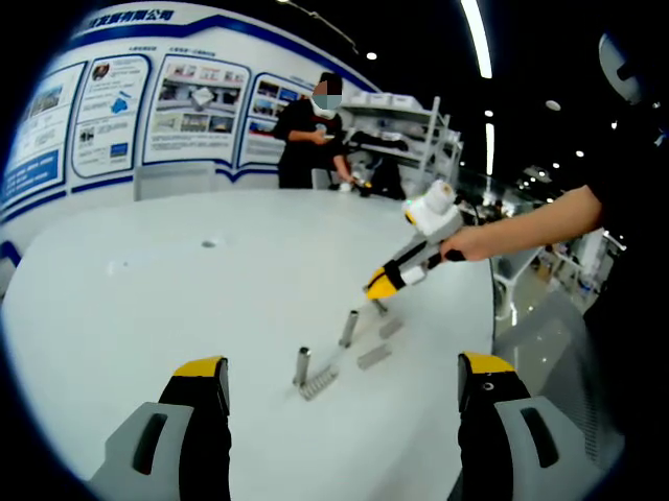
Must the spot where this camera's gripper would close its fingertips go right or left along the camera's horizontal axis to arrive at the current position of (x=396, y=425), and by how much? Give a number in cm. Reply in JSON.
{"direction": "right", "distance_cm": 5.8}

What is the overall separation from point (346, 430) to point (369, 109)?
10.049 feet

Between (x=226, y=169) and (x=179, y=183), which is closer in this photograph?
(x=179, y=183)

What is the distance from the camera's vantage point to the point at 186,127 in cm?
137.5

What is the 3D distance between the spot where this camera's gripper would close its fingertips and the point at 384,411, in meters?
0.148

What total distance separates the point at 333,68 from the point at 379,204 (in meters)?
2.312

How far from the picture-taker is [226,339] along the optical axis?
242mm

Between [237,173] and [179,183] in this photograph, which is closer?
[179,183]

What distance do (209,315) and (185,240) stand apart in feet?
0.927

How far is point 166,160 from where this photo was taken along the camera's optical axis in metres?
1.375

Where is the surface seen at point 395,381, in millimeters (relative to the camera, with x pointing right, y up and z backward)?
(70, -158, -240)

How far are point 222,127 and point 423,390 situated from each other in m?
2.354

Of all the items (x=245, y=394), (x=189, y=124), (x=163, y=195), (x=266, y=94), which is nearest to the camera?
(x=245, y=394)

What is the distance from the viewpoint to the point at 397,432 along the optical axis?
0.568ft

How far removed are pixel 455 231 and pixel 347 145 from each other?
2.669 m

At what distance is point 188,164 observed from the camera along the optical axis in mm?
782

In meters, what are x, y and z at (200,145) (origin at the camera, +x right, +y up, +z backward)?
(-1.298, 1.027, -1.571)

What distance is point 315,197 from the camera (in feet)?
3.941

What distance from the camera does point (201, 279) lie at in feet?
1.105

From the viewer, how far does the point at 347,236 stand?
0.699 m

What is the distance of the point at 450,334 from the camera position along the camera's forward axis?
341 mm

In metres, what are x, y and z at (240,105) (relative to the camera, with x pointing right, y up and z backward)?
(-0.983, 1.492, -1.668)

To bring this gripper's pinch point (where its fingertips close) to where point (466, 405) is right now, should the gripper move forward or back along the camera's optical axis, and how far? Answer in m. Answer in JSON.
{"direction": "back", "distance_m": 0.050}

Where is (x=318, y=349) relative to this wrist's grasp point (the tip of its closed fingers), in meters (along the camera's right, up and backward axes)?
(-0.032, -0.064, -0.155)

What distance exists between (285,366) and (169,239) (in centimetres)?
44.0

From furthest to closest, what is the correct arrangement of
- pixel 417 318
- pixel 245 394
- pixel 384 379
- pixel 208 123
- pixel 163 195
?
1. pixel 208 123
2. pixel 163 195
3. pixel 417 318
4. pixel 384 379
5. pixel 245 394

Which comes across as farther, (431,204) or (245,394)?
(431,204)
